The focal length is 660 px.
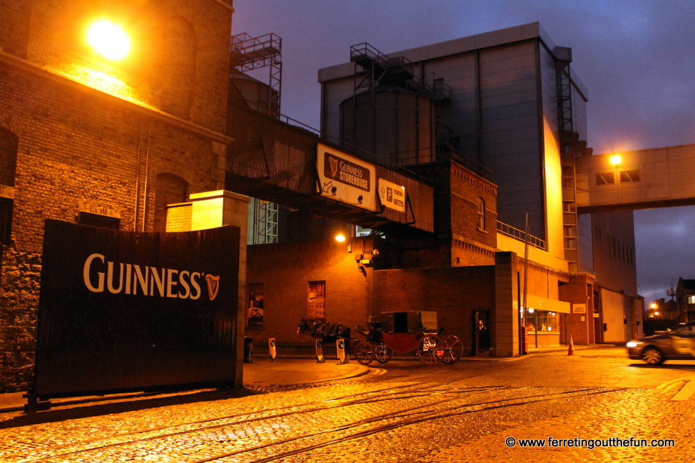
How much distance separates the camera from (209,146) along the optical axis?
770 inches

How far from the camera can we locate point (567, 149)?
186 ft

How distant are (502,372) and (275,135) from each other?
11108 mm

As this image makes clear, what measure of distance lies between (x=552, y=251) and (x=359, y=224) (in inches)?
950

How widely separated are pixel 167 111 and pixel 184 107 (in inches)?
26.8

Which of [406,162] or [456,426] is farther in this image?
[406,162]

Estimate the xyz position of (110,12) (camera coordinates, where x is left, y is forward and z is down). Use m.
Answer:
(6.06, 16.86, -5.59)

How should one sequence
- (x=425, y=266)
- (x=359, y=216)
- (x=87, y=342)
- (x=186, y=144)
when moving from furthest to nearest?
(x=425, y=266), (x=359, y=216), (x=186, y=144), (x=87, y=342)

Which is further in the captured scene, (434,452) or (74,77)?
(74,77)

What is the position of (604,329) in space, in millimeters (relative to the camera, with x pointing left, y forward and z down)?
(-20343, 52312, 7763)

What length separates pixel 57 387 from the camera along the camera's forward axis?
11367mm

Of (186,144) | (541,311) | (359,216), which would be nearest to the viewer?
(186,144)

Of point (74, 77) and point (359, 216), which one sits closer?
point (74, 77)

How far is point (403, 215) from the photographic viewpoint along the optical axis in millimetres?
30422

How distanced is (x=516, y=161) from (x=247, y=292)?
25.1 metres

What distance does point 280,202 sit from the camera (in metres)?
25.2

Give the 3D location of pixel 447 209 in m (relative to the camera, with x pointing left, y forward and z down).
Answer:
(-5.10, 33.56, -1.13)

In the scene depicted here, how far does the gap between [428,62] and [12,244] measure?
46779 mm

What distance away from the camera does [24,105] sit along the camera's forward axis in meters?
14.7

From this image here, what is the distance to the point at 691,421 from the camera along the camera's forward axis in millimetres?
9367

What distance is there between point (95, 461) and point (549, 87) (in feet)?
169

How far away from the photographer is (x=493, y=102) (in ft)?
173

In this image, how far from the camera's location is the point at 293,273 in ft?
115
